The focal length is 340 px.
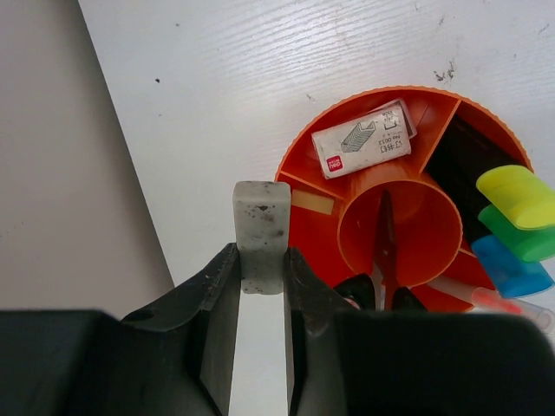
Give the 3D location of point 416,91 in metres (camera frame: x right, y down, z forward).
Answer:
(0.076, -0.065, 0.179)

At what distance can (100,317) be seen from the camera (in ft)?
0.13

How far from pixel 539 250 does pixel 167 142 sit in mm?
289

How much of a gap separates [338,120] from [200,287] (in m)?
0.15

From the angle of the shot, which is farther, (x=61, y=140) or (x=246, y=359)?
(x=246, y=359)

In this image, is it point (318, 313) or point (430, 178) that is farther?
point (430, 178)

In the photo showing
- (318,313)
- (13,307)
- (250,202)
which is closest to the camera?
(318,313)

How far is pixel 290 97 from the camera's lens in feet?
0.92

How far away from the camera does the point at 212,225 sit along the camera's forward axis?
13.24 inches

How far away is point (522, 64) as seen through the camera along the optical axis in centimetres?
23.7

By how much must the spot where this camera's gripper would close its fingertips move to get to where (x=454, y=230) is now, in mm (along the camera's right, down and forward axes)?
(100, -8, 26)

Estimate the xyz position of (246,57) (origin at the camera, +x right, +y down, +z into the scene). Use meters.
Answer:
(-0.023, -0.128, 0.278)

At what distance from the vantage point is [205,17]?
0.903 feet

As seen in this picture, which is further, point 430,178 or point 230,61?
point 230,61

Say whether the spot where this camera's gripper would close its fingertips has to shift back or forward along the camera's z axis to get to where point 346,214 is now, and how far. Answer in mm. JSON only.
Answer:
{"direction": "forward", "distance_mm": 64}

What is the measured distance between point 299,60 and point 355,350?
0.892 feet

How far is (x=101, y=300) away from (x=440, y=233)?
0.29 metres

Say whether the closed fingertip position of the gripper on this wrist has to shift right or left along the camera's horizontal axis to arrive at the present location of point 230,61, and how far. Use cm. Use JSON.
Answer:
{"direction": "left", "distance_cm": 3.1}

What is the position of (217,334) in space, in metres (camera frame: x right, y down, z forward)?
(-0.016, 0.034, 0.095)

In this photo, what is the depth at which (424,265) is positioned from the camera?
189 mm

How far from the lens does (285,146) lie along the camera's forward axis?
294mm

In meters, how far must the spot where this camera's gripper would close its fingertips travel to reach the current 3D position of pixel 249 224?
0.02

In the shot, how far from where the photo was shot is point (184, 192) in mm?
332

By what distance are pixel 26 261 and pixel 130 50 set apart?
0.20 m

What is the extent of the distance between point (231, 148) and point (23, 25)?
0.20m

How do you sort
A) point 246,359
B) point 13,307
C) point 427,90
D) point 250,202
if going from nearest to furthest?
1. point 250,202
2. point 427,90
3. point 13,307
4. point 246,359

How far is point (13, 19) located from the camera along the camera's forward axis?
0.885 ft
